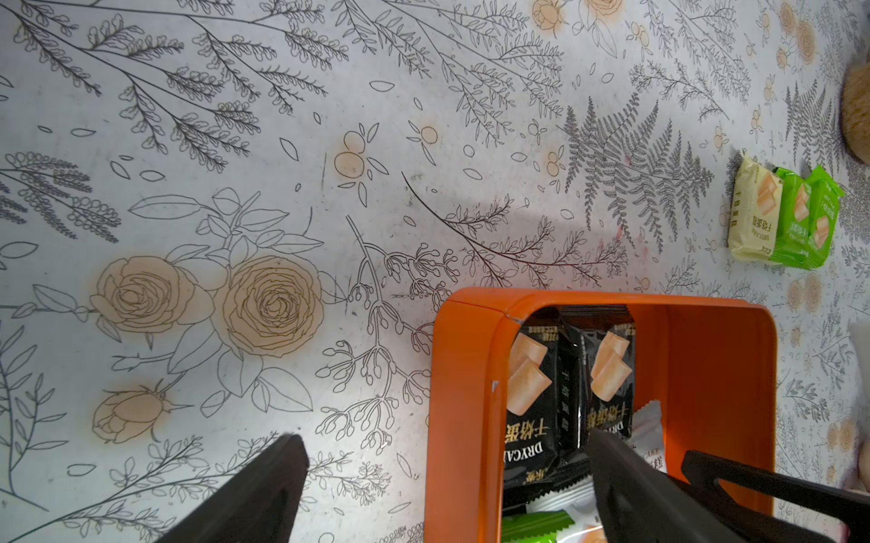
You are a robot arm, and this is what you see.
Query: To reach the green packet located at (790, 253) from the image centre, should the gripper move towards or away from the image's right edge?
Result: towards
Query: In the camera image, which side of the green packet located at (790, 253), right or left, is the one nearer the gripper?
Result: left
